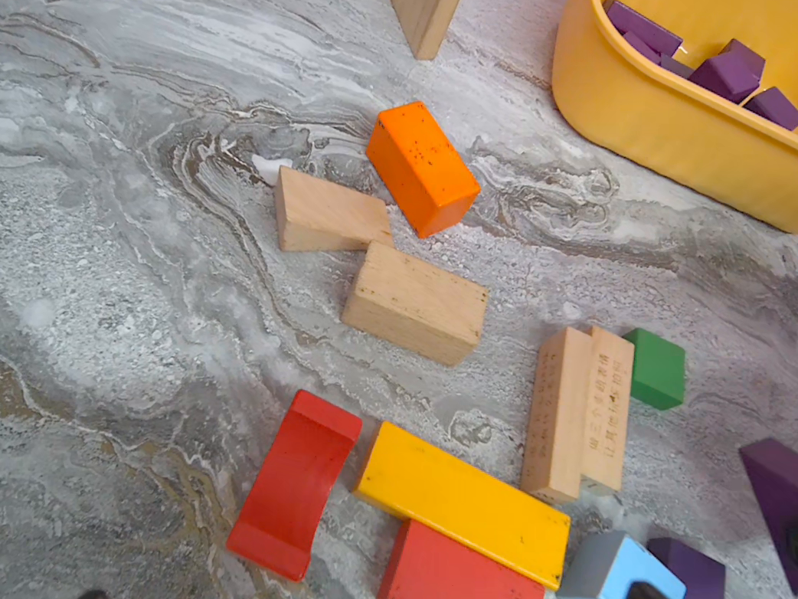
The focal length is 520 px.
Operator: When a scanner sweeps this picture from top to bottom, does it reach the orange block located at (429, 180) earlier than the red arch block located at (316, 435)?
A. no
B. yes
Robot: B.
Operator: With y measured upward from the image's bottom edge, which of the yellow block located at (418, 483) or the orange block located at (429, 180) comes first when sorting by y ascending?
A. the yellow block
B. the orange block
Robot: A.
